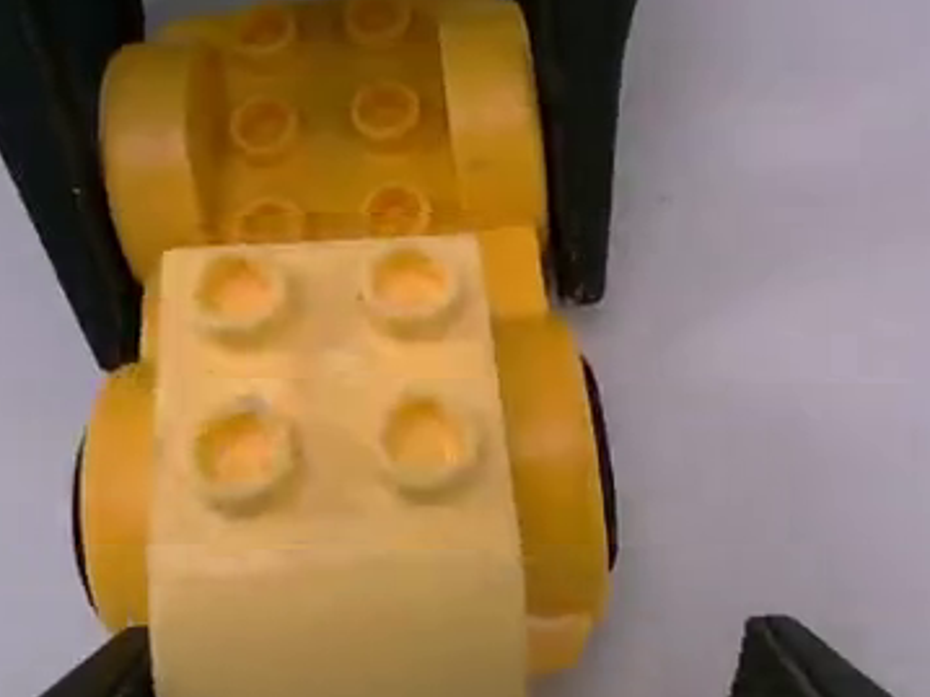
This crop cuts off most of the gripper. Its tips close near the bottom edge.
- Looking at the image, how far left or right of the fingertips is the pale-yellow block at column 335, row 548? A rough figure will do.
- Left: 0.01 metres
